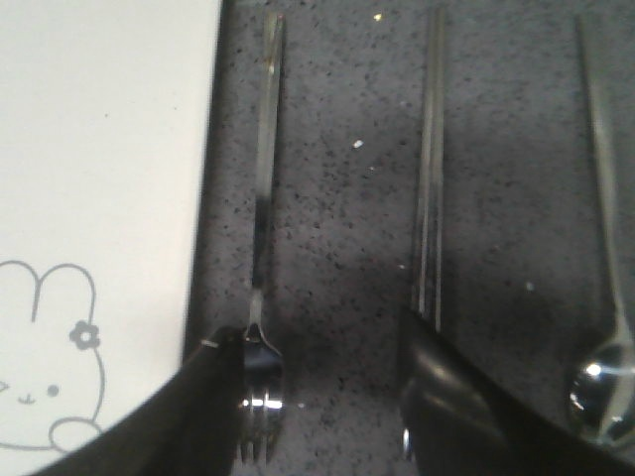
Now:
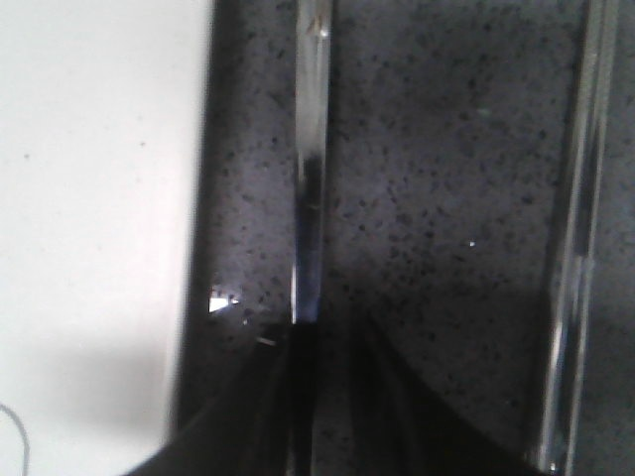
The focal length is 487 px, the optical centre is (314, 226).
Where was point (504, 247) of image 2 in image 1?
[392, 169]
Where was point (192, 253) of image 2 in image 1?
[204, 172]
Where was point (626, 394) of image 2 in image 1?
[472, 258]
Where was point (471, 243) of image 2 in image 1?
[373, 167]
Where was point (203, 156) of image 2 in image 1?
[211, 116]
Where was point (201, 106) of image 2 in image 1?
[211, 87]
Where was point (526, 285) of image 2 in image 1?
[406, 191]
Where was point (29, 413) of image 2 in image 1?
[98, 271]
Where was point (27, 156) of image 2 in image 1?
[107, 115]
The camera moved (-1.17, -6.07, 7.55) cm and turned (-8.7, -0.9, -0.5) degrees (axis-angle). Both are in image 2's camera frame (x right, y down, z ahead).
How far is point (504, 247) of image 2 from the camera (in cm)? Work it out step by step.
Match in image 1: (392, 169)
Lens distortion: small
Without the rotation = (392, 169) rotated by (8.7, 0.9, 0.5) degrees = (403, 93)
Shift in y = 93 - 247 = -154 px
Pixels from centre = 93 - 226 = -133 px
Depth = (focal length × move down - pixels from centre × move ahead) / shift = (487 × (-6.07) - (-133) × 7.55) / (-154) = (-2956.09 - (-1004.15)) / (-154) = -1951.94 / (-154) = 12.7 cm
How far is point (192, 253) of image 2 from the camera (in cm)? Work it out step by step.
Match in image 1: (204, 172)
Lens distortion: small
Without the rotation = (204, 172) rotated by (8.7, 0.9, 0.5) degrees = (210, 95)
Shift in y = 95 - 253 = -158 px
Pixels from centre = 95 - 226 = -131 px
Depth = (focal length × move down - pixels from centre × move ahead) / shift = (487 × (-6.07) - (-131) × 7.55) / (-158) = (-2956.09 - (-989.05)) / (-158) = -1967.04 / (-158) = 12.4 cm
